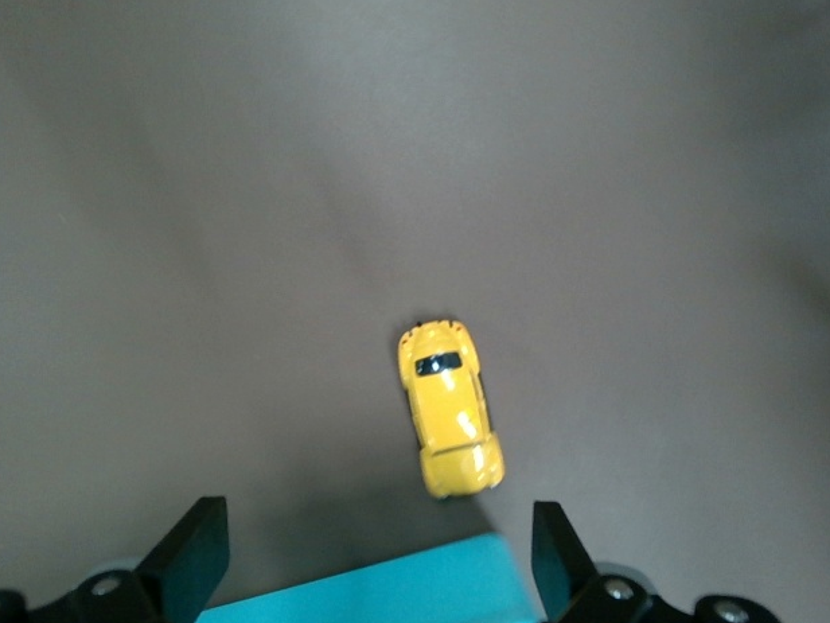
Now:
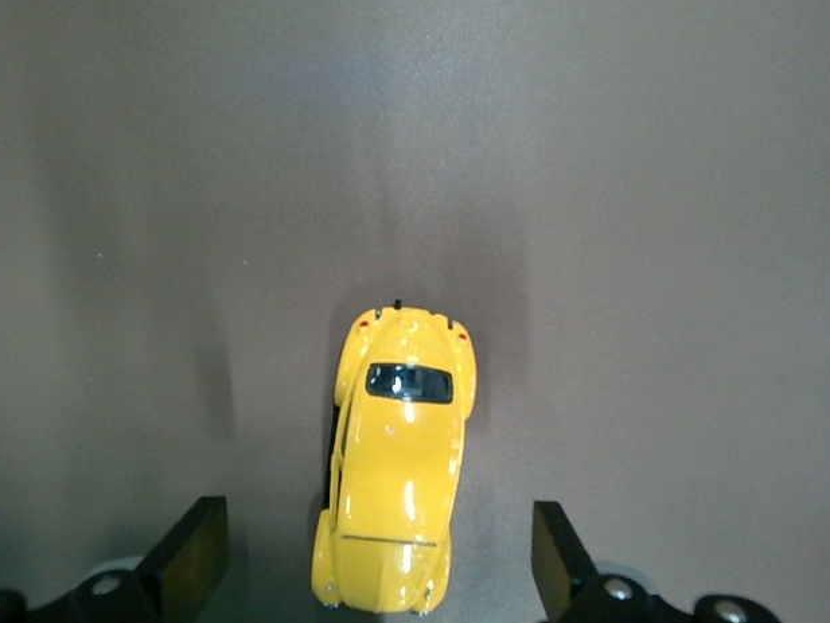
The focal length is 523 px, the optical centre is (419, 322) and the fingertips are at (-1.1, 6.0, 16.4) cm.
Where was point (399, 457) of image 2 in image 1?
[448, 403]
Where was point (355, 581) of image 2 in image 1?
[450, 479]
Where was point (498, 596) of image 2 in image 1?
[541, 469]
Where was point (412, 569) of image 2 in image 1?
[479, 463]
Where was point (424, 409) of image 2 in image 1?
[451, 374]
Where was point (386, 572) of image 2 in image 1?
[465, 468]
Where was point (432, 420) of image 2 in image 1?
[457, 378]
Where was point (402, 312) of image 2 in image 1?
[423, 327]
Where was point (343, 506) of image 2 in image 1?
[429, 441]
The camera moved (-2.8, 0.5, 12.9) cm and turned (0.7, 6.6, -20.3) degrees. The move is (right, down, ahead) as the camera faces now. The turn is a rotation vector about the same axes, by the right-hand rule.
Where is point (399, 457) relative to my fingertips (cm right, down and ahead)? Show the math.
In image 1: (448, 403)
Lens distortion: small
With the camera's turn undone = (448, 403) rotated by (-0.7, -6.6, 20.3) degrees = (358, 404)
Shift in y = 404 - 457 = -53 px
Pixels from centre = 404 - 322 = 82 px
Depth = (focal length × move down - pixels from centre × move ahead) / shift = (523 × 0.5 - 82 × 12.9) / (-53) = (261.5 - 1057.8) / (-53) = -796.3 / (-53) = 15.0 cm
Right of the camera = (x - centre x) × depth / focal length = (399 - 419) × 15.0 / 523 = -0.6 cm
Down from the camera = (y - centre y) × depth / focal length = (457 - 322) × 15.0 / 523 = 3.9 cm
Offset = (right, down, depth) - fingertips = (-0.6, 3.9, 15.0) - (-1.1, 6.0, 16.4) = (0.5, -2.1, -1.4) cm
Between the fingers? no
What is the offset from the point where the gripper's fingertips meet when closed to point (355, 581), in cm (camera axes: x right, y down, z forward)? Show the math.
In image 1: (450, 479)
Lens distortion: small
With the camera's turn undone = (450, 479) rotated by (-0.7, -6.6, 20.3) degrees = (333, 477)
Shift in y = 477 - 581 = -104 px
Pixels from centre = 477 - 322 = 155 px
Depth = (focal length × move down - pixels from centre × move ahead) / shift = (523 × 0.5 - 155 × 12.9) / (-104) = (261.5 - 1999.5) / (-104) = -1738 / (-104) = 16.7 cm
Right of the camera = (x - centre x) × depth / focal length = (355 - 419) × 16.7 / 523 = -2.0 cm
Down from the camera = (y - centre y) × depth / focal length = (581 - 322) × 16.7 / 523 = 8.3 cm
Offset = (right, down, depth) - fingertips = (-2.0, 8.3, 16.7) - (-1.1, 6.0, 16.4) = (-0.9, 2.3, 0.3) cm
Between the fingers? no
